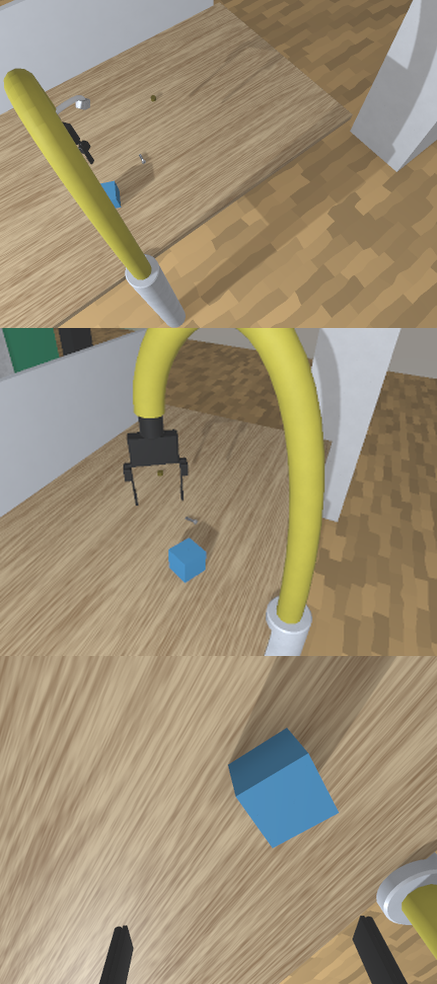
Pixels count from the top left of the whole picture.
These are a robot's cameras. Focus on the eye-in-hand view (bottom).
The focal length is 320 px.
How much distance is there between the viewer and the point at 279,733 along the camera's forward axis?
0.877 feet

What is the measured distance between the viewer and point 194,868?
1.127ft

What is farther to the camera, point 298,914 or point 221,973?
point 221,973

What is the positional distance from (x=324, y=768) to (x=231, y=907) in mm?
193

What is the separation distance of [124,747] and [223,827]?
118 mm

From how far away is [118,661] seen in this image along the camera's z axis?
23.2cm

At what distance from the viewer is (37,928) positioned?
37.5cm

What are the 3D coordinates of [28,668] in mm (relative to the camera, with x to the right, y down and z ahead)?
(-136, -109, 230)

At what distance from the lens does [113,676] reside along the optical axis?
237 mm

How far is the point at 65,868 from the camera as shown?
1.083 feet

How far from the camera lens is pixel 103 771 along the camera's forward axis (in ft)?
0.91

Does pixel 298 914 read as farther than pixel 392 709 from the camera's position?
Yes

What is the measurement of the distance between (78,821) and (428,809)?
1.133ft

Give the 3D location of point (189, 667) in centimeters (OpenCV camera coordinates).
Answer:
(-2.1, -11.3, 23.7)

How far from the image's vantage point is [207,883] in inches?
14.02

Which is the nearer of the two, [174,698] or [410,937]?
[174,698]

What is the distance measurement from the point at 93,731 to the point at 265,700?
5.52 inches
